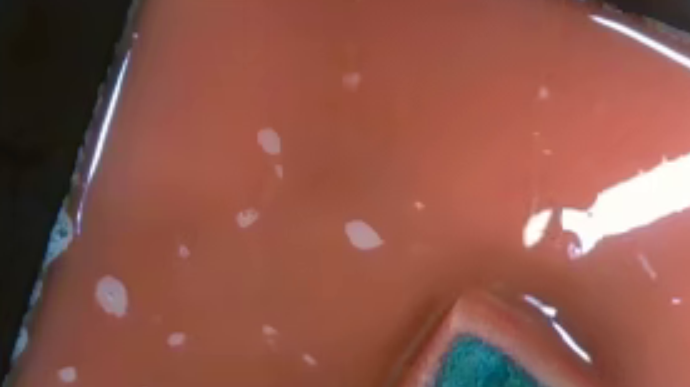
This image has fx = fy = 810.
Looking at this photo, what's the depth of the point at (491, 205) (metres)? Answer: 0.160 metres
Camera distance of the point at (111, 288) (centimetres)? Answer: 17.2 centimetres
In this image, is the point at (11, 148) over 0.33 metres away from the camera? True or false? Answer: False
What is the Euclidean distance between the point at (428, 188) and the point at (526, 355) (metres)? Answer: 0.040 metres
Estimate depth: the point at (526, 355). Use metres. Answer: 0.141 metres
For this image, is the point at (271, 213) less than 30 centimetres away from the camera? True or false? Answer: True
